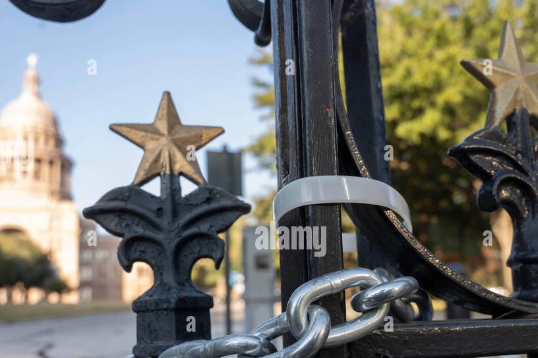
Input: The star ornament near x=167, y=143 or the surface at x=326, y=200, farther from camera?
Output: the star ornament near x=167, y=143
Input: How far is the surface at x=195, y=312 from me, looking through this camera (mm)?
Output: about 592mm
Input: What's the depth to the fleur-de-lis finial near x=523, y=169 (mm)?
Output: about 578mm
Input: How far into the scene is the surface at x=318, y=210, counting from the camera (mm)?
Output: about 516mm
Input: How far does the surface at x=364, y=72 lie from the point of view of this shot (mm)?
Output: about 636mm
